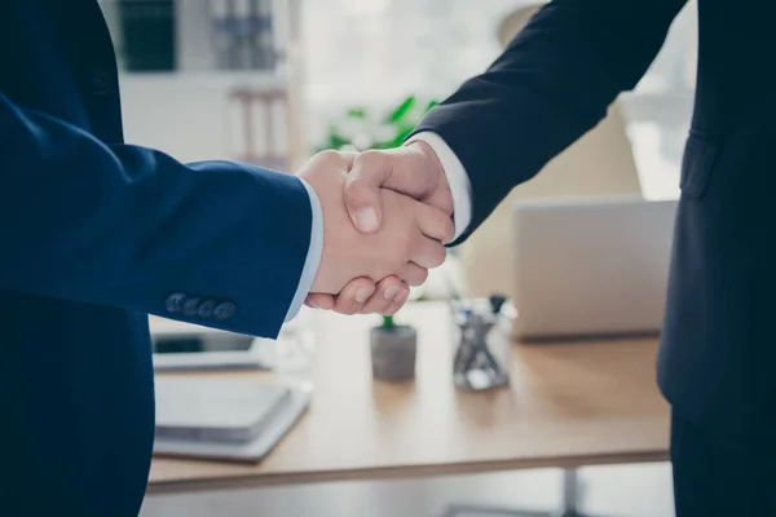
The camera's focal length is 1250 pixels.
### 13 centimetres: is the silver laptop near (591, 266) wider than that?
yep

### 12 centimetres: is the concrete pot near (393, 352) wider than that?
nope

### 17 centimetres: is the metal desk organizer near (483, 343) wider than that?
nope

